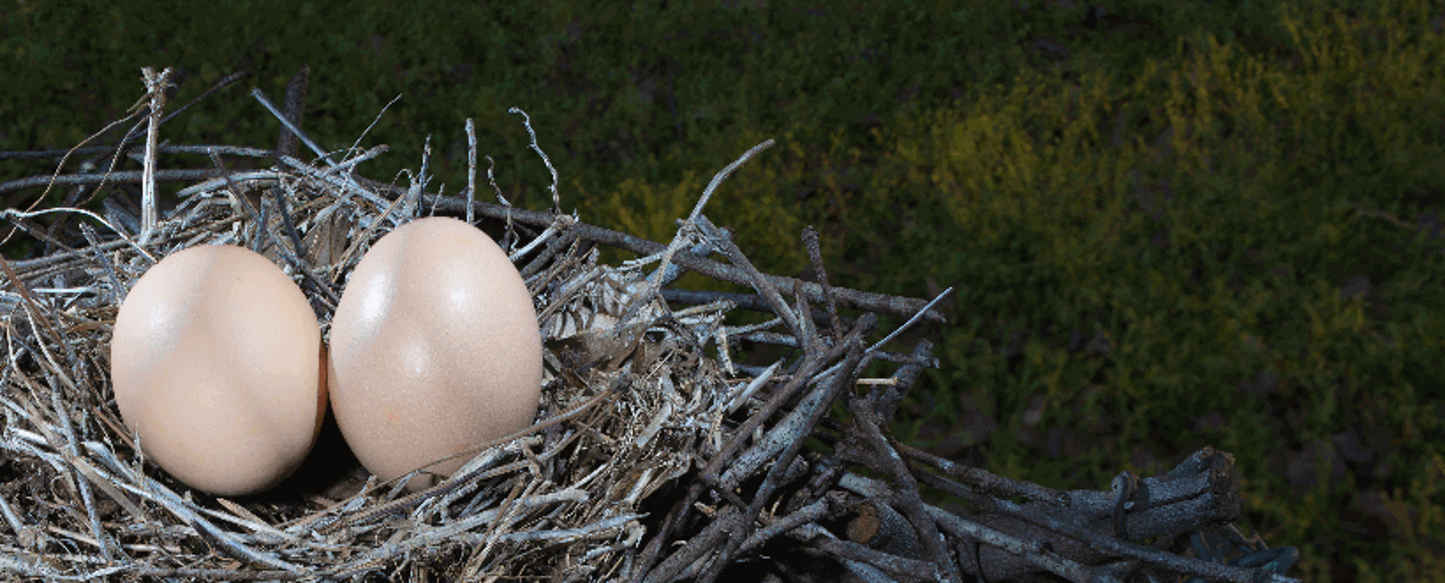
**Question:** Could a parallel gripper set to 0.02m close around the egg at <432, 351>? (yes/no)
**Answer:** No.

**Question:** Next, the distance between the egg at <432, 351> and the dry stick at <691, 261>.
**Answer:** Around 0.070m.

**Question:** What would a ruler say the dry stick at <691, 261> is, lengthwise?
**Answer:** My estimate is 0.137m.

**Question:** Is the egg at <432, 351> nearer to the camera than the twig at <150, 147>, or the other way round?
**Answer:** The closer one is the egg.

